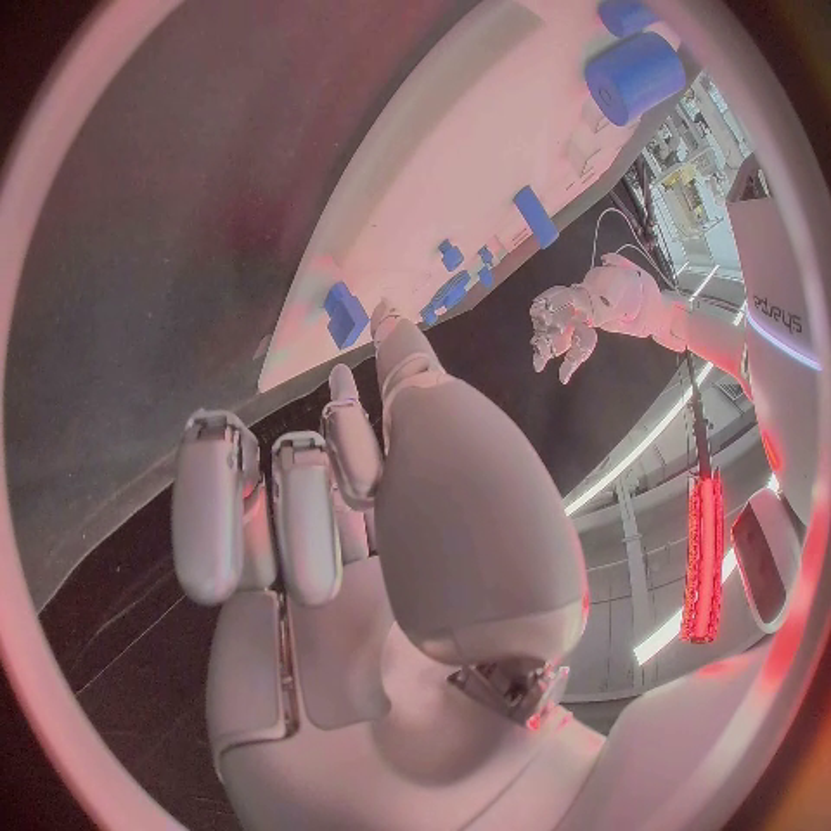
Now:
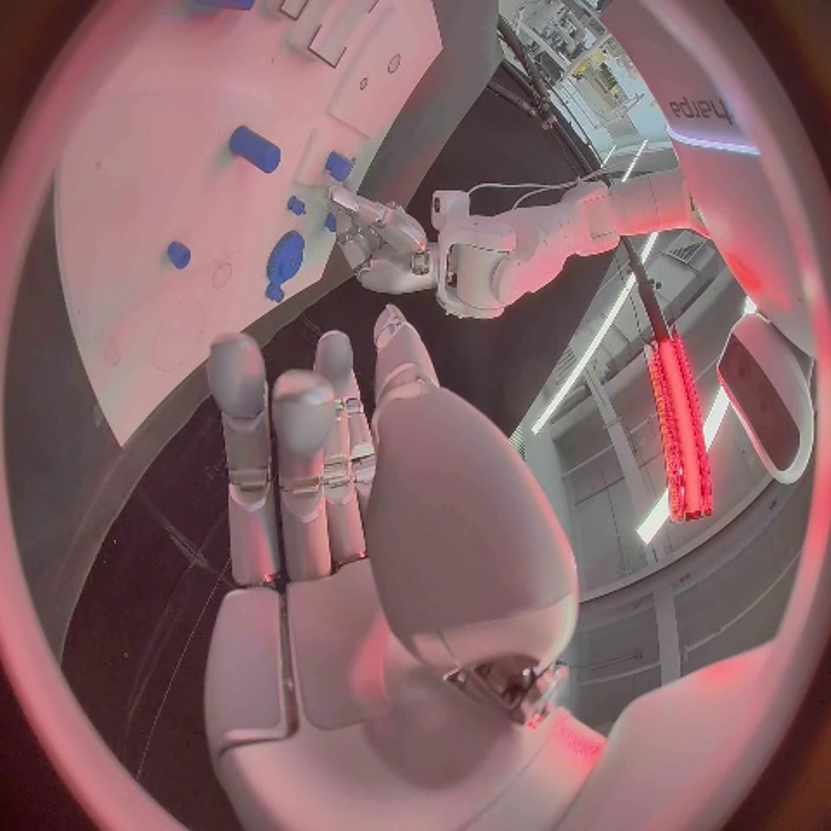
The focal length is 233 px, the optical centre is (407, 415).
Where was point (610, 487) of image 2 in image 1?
[613, 601]
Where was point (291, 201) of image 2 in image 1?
[484, 248]
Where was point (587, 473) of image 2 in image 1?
[595, 579]
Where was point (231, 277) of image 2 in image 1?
[422, 286]
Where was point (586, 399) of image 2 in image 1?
[610, 506]
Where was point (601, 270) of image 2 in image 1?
[659, 390]
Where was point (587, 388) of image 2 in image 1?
[615, 496]
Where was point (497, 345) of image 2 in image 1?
[552, 428]
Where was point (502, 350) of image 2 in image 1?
[555, 434]
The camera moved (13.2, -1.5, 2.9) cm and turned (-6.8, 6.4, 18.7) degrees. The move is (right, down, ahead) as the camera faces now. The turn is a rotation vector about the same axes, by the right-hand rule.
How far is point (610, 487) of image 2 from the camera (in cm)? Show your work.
Same point in image 1: (613, 601)
Lens distortion: too large to triangulate
Estimated depth ≈ 192.2 cm
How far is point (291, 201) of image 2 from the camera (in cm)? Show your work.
Same point in image 1: (484, 248)
Lens distortion: too large to triangulate
Estimated depth ≈ 19.3 cm
